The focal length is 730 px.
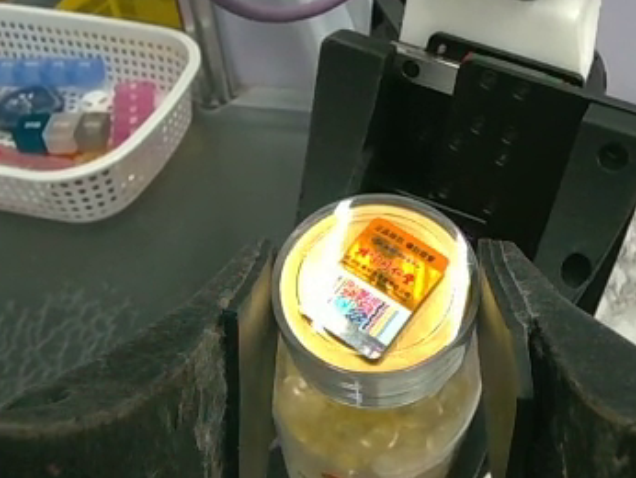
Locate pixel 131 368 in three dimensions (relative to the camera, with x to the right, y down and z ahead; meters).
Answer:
(-0.021, 0.014, 0.088)

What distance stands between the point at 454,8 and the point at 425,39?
1.4 centimetres

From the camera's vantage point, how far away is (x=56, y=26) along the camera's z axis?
2.680 ft

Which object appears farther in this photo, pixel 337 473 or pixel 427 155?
pixel 427 155

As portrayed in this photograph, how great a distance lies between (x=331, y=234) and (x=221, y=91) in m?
0.698

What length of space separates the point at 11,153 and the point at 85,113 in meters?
0.079

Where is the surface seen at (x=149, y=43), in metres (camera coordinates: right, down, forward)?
(-0.176, -0.207, 0.776)

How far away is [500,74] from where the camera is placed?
19.9 centimetres

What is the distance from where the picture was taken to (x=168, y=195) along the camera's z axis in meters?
0.725

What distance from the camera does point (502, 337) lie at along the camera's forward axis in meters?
0.099

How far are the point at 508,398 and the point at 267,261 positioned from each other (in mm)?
52

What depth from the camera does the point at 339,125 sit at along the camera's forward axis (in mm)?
212

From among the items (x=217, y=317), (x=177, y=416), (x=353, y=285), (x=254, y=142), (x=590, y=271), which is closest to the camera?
(x=177, y=416)

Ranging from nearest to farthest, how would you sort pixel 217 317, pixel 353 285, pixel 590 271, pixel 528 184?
pixel 217 317
pixel 353 285
pixel 590 271
pixel 528 184

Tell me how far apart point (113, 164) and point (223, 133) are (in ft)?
0.546

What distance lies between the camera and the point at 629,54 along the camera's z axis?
683mm

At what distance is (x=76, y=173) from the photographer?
64.2 centimetres

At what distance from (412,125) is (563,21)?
0.058 m

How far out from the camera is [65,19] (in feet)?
2.650

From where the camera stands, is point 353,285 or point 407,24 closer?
point 353,285

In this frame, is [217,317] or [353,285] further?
[353,285]

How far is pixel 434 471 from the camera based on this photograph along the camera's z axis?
0.151 metres

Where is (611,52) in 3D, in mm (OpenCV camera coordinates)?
(296, -188, 688)
